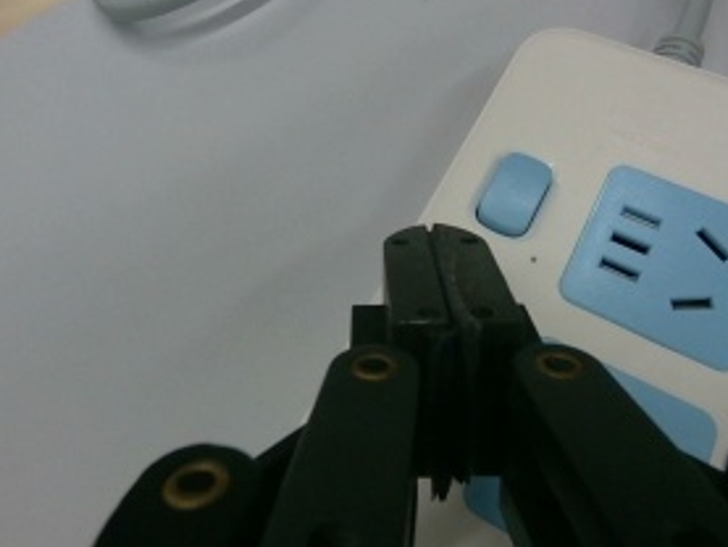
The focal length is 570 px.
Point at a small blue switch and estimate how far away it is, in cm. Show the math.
Pixel: (521, 180)
Edges: (489, 182), (538, 206)
Size in the image = √((538 - 489)² + (206 - 182)²) = 55 px
Actual size ≈ 1.2 cm
Depth = focal length × actual size / size in the image = 570 × 1.2 / 55 = 12.4 cm
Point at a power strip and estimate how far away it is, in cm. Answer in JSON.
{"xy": [632, 180], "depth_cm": 12.2}
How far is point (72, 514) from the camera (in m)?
0.132
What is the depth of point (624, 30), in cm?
17.8
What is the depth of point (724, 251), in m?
0.114
